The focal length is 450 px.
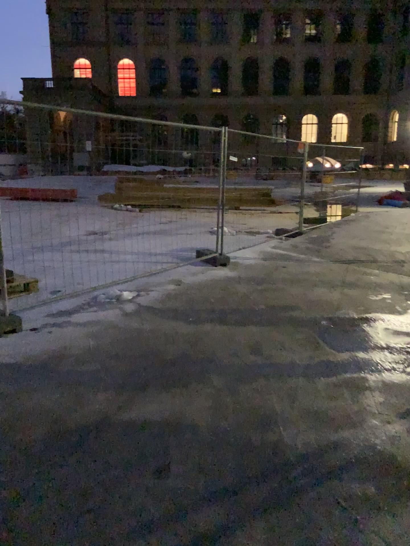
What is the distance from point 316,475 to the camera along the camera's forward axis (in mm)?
2254

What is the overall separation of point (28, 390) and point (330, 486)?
1970 millimetres

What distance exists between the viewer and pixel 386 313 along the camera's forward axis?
4.65 metres

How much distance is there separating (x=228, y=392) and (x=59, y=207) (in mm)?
2421

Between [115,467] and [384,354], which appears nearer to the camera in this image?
[115,467]

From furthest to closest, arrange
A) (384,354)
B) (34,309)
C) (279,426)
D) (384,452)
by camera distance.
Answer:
(34,309)
(384,354)
(279,426)
(384,452)

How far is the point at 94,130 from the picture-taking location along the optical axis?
14.7 ft

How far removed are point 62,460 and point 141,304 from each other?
8.29 ft

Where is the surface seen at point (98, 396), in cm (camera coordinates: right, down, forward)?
(-68, 84, 293)

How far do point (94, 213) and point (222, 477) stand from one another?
10.4 feet

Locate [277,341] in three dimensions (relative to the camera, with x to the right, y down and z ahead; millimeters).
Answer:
(642, 650, 3969)

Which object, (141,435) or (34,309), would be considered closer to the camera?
(141,435)

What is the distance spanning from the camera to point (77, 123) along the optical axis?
4.31m

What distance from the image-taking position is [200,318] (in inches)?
177

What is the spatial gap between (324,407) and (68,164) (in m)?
3.12

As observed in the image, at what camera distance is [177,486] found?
2.15 meters

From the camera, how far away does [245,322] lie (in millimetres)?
4410

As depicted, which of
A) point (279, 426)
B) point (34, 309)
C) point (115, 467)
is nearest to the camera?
point (115, 467)

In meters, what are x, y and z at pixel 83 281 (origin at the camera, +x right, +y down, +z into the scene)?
(-1.27, 0.15, 4.77)

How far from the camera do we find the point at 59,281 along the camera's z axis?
448 centimetres

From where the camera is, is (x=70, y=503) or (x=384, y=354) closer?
(x=70, y=503)

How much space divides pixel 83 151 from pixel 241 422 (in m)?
3.03

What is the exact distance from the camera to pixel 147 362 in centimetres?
347
